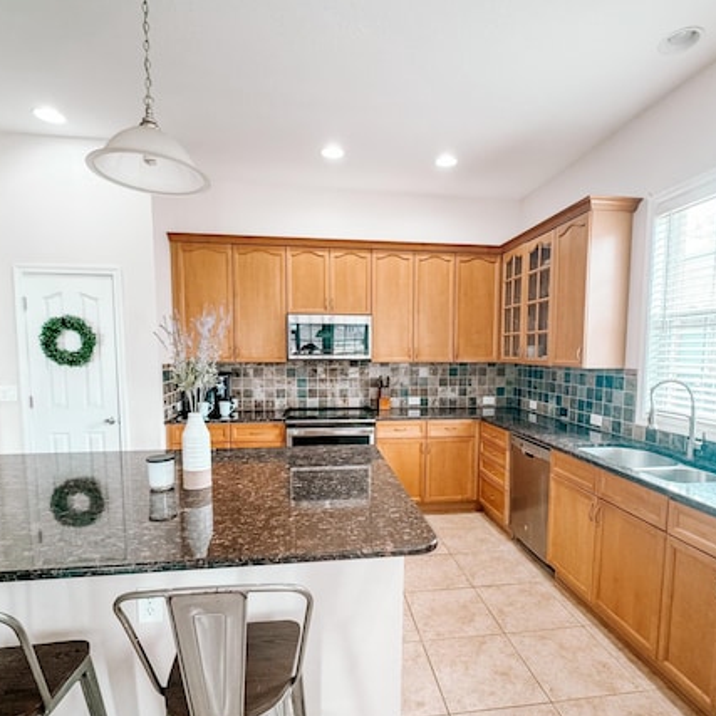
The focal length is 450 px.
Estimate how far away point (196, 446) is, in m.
1.724
